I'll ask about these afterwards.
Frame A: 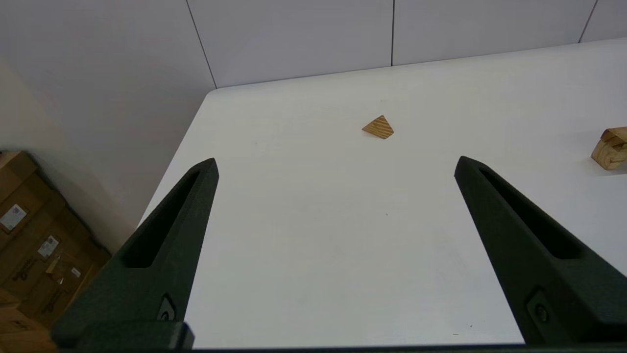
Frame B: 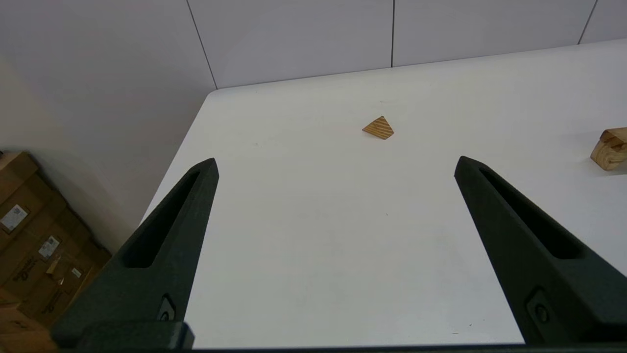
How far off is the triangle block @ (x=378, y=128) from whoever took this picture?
About 520 millimeters.
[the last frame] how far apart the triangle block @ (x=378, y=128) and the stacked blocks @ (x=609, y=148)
Just about 293 millimeters.
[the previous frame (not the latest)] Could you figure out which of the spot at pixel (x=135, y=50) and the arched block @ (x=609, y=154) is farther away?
The spot at pixel (x=135, y=50) is further away.
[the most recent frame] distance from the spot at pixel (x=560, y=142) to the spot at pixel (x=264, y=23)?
Close to 560 millimeters.
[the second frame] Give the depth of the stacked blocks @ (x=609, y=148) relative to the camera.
The stacked blocks @ (x=609, y=148) sits about 379 millimeters away.
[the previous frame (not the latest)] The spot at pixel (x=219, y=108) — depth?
The camera is 646 millimeters from the spot at pixel (x=219, y=108).
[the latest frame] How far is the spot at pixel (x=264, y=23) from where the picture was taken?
That's 640 millimeters.
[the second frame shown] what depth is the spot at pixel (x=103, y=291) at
I'd estimate 67 millimeters.
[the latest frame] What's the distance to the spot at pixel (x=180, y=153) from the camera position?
534 millimeters.
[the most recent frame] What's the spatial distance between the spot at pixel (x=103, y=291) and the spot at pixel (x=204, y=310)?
Approximately 274 millimeters.
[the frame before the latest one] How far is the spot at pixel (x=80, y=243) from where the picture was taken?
1097 millimeters from the camera.
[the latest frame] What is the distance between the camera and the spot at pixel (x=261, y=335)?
It's roughly 286 millimeters from the lens.
